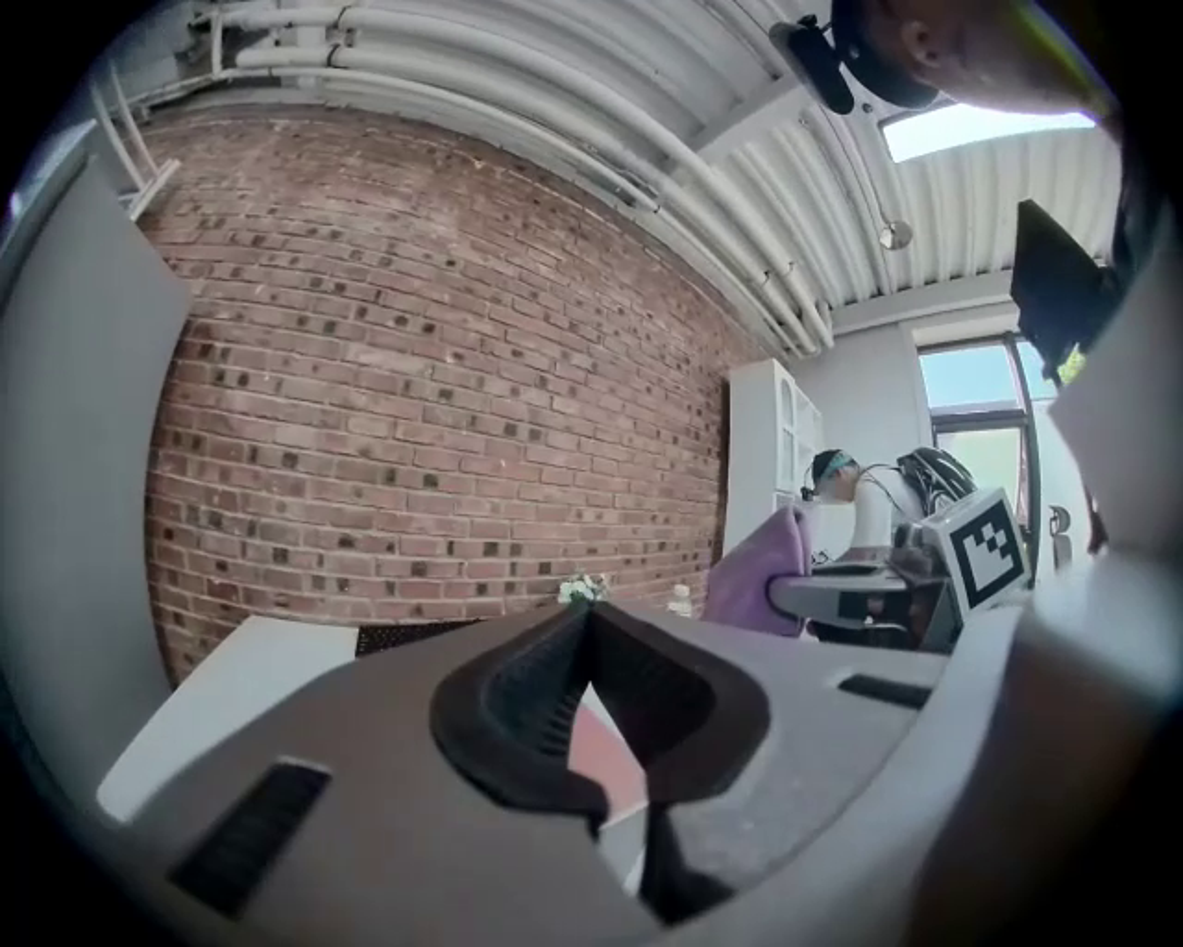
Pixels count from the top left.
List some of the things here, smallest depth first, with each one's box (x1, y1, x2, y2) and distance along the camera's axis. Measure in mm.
purple chair: [702, 507, 811, 638]; 196 mm
green potted plant: [558, 573, 608, 605]; 728 mm
white cabinet: [725, 359, 824, 553]; 1196 mm

